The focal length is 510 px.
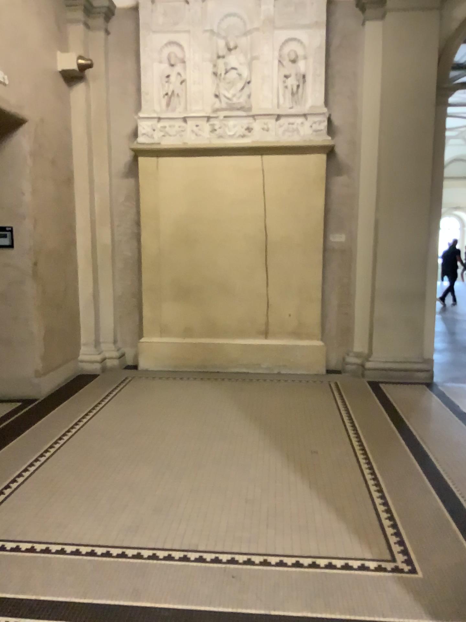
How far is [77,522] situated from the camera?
285cm

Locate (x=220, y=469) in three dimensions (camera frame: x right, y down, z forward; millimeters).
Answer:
(-77, 1136, 3523)

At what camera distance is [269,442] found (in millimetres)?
3980

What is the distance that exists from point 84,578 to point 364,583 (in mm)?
1301

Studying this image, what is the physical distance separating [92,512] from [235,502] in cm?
84

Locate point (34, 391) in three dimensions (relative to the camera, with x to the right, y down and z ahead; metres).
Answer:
(-1.93, 0.85, 4.97)

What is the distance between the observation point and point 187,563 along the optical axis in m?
2.51

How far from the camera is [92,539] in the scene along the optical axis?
269 cm

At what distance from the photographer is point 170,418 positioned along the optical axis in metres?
4.51

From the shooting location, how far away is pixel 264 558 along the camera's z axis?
8.34 ft

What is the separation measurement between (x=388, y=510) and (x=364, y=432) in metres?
1.20

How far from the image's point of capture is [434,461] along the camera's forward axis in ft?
11.9

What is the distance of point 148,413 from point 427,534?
2.62 meters

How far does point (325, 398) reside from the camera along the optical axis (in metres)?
5.00

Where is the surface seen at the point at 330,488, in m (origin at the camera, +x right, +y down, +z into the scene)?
(0.62, 1.17, 3.23)

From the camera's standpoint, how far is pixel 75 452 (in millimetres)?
3777
